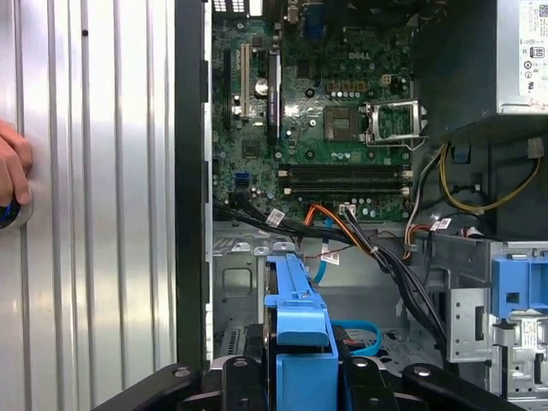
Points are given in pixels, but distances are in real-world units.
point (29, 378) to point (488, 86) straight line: 59.3 cm.
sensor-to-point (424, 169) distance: 41.2 cm.
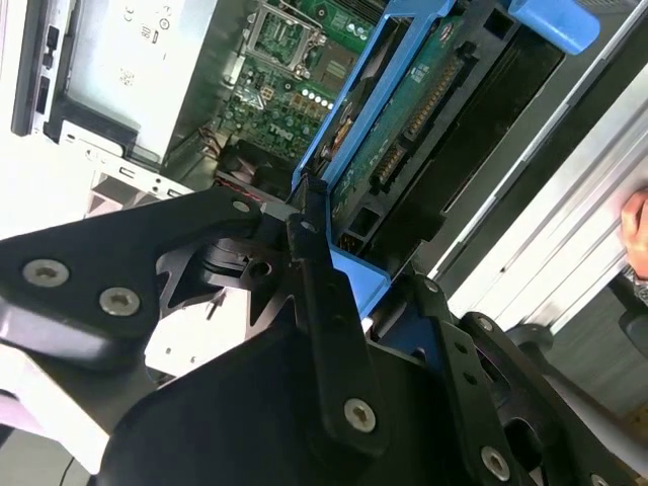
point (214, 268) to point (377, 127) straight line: 7.7 cm.
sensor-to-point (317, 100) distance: 41.1 cm.
